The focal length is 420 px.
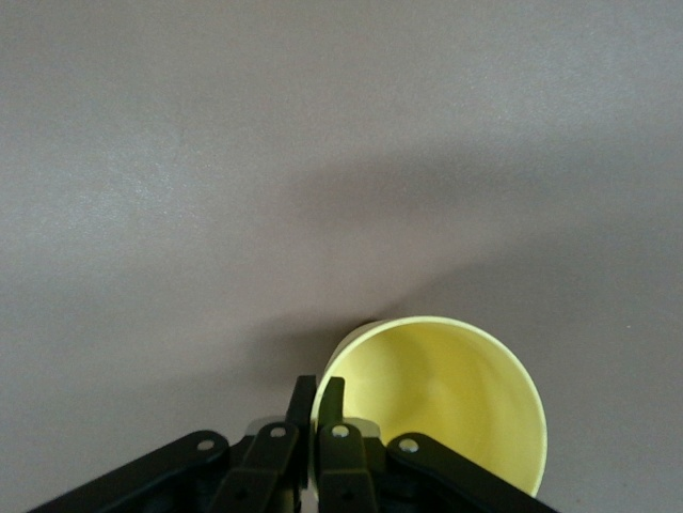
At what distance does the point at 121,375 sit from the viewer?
0.660 ft

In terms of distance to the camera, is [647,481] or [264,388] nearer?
[264,388]

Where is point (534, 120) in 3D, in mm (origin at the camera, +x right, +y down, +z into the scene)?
(89, -66, 193)

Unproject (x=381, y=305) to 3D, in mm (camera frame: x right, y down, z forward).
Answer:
(18, 22, 204)

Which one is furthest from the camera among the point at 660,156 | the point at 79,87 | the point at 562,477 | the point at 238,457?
the point at 562,477

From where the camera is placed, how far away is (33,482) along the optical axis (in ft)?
0.68

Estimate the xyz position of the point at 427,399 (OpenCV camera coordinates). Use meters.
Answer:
(0.040, 0.067, 0.200)

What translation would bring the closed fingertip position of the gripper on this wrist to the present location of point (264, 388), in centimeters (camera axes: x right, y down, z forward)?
(-3.0, 0.2, 4.3)

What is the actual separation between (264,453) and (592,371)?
0.19 m

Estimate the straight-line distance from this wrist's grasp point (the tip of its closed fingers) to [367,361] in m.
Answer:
0.05

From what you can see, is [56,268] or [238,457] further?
[56,268]

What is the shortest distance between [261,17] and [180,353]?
0.521 ft

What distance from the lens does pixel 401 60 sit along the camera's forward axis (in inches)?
7.29

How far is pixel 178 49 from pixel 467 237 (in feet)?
0.51

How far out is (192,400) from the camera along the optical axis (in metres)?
0.21

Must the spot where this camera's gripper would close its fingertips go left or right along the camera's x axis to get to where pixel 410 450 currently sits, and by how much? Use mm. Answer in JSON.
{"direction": "right", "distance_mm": 27}

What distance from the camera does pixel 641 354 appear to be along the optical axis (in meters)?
0.22

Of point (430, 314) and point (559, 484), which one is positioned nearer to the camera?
point (430, 314)

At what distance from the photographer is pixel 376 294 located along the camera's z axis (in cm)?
20.3

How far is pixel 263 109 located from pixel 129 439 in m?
0.17

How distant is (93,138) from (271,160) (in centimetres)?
7.9

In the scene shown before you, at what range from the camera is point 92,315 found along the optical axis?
19.5 centimetres

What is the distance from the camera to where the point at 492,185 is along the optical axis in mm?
197

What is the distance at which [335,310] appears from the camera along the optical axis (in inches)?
7.99

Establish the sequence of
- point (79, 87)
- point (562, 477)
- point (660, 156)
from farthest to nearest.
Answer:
point (562, 477), point (660, 156), point (79, 87)

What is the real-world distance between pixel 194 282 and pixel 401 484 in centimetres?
13.3

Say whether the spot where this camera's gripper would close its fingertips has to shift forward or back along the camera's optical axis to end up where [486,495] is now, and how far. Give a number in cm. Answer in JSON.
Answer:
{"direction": "back", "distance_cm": 7.3}
